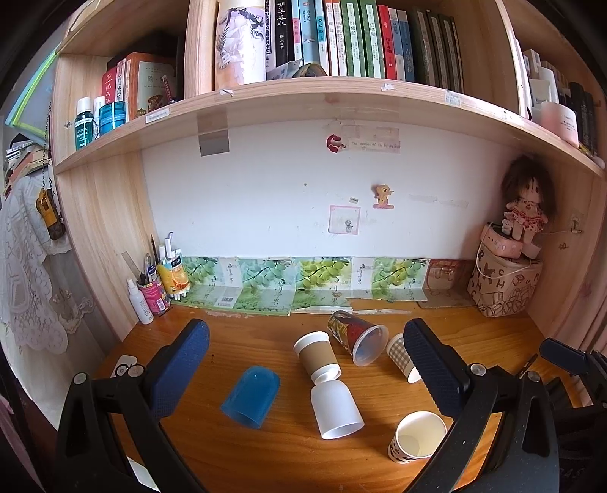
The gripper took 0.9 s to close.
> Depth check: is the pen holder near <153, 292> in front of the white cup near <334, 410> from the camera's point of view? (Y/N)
N
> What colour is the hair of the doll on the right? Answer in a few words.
Dark brown
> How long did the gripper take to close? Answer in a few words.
0.9 s
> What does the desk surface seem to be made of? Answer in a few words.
Wood
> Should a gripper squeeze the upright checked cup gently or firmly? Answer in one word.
Gently
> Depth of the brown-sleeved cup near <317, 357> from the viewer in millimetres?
approx. 376mm
